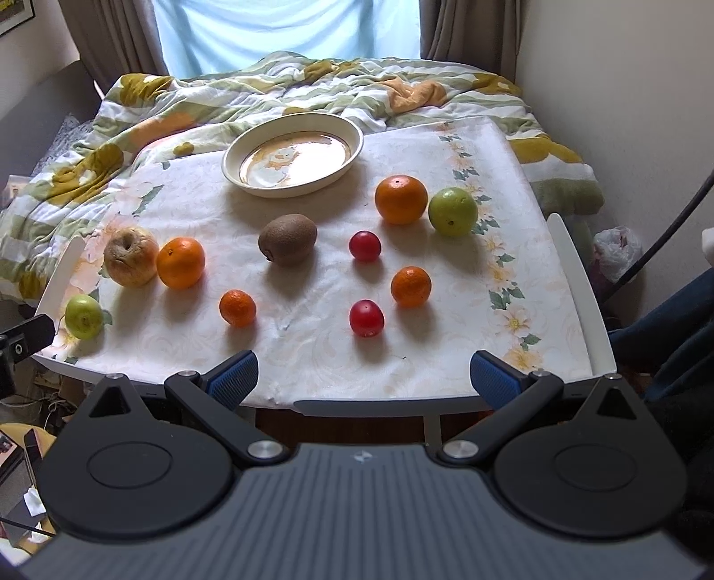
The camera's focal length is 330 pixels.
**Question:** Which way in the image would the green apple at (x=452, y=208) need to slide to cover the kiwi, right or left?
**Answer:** left

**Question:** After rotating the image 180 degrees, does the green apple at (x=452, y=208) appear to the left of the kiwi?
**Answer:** yes

